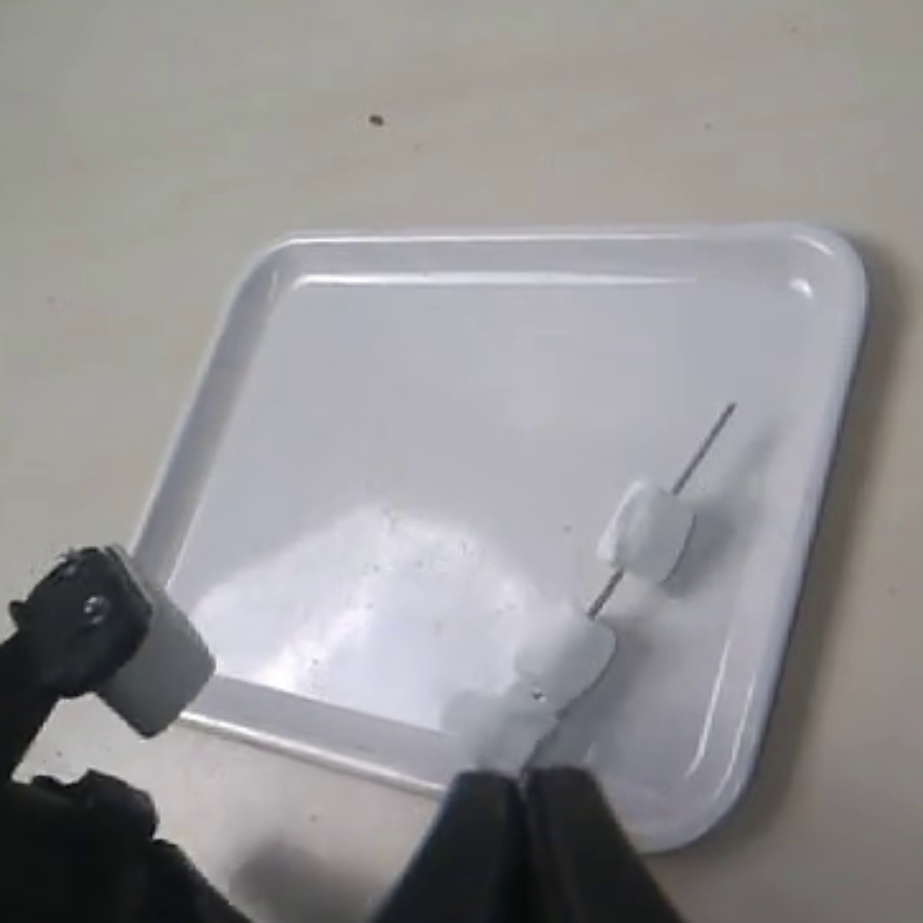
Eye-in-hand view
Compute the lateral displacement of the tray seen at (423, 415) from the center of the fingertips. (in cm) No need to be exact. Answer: Should be 3 centimetres left.
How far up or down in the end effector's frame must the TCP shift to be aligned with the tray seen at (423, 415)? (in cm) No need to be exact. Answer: Move 4 centimetres down.
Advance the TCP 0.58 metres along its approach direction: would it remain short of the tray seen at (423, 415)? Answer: no
